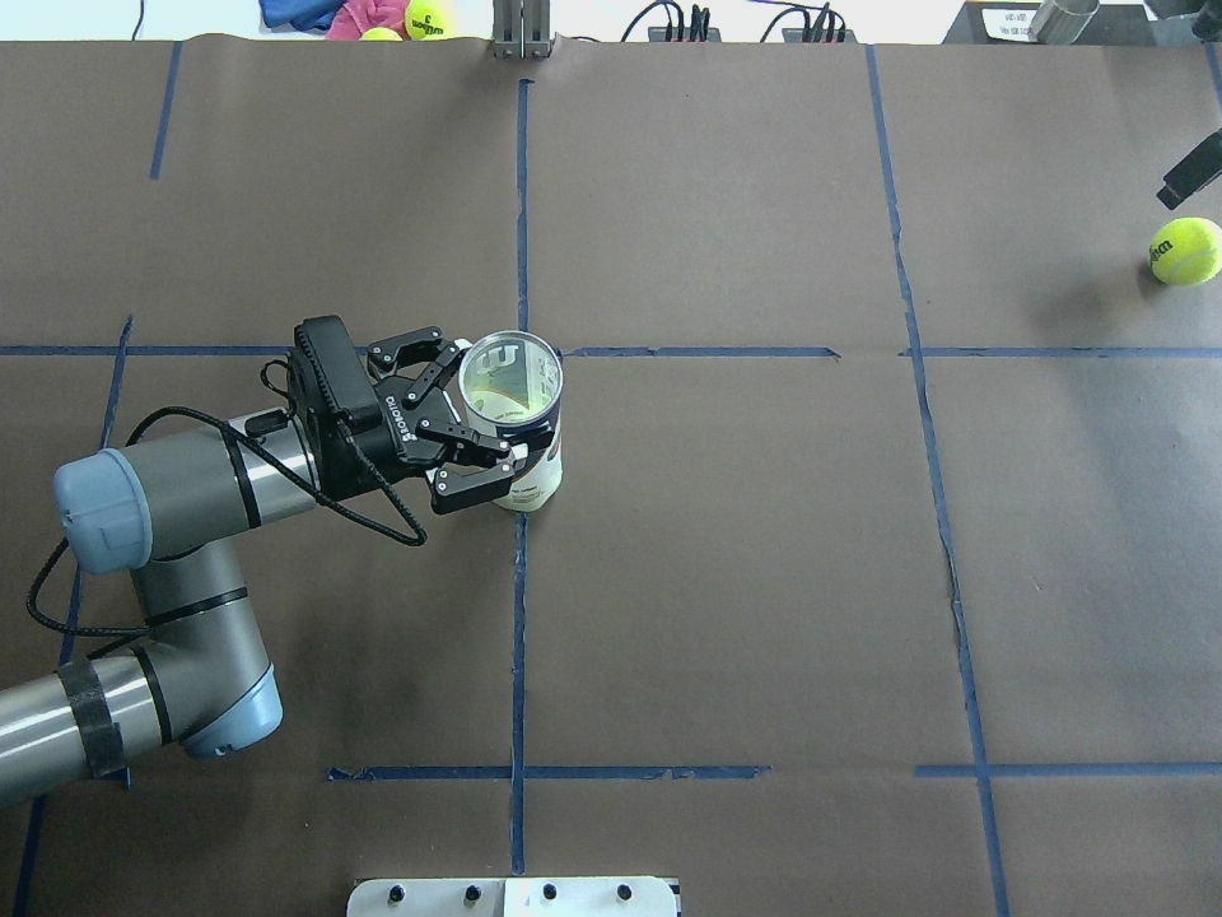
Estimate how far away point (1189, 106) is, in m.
1.019
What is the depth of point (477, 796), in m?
0.751
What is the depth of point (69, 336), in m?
0.897
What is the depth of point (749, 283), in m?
0.929
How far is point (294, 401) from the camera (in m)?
0.587
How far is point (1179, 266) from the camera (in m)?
0.894
